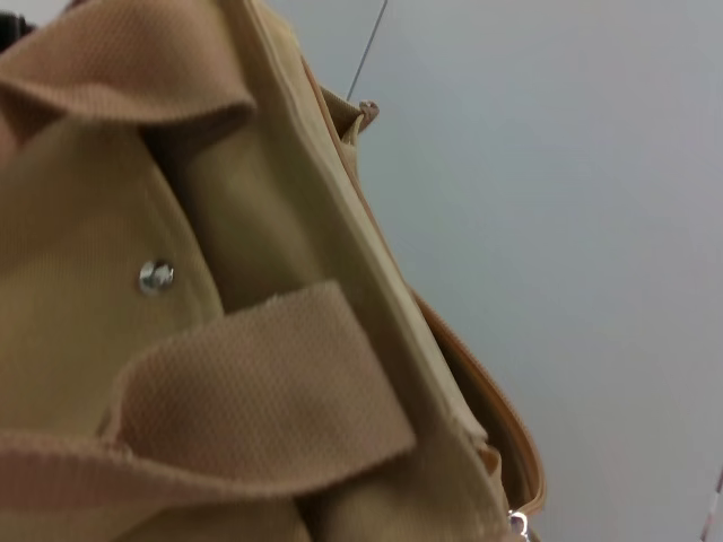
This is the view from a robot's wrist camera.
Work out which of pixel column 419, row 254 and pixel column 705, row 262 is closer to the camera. Pixel column 705, row 262
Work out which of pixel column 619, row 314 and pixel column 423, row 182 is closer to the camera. Pixel column 619, row 314
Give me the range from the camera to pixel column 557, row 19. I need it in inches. 23.7 inches
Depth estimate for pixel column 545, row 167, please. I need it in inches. 22.6 inches
